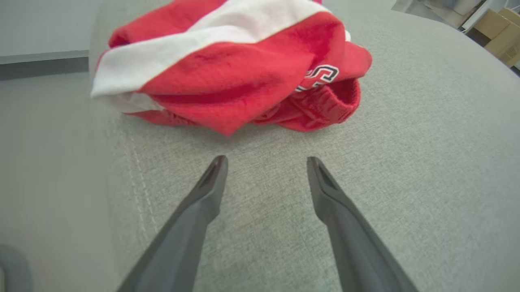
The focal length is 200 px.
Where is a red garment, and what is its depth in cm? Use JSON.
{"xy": [219, 64], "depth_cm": 10.2}
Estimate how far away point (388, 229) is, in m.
0.131
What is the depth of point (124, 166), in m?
0.150
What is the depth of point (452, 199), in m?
0.152
